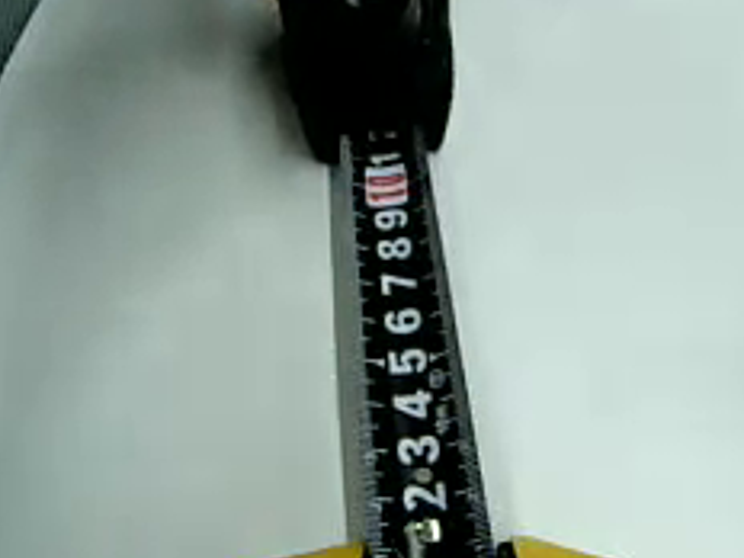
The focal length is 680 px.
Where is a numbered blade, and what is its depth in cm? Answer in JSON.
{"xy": [418, 508], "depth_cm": 11.7}
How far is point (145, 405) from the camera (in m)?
0.14
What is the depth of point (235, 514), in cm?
12.5
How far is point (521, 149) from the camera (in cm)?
18.5
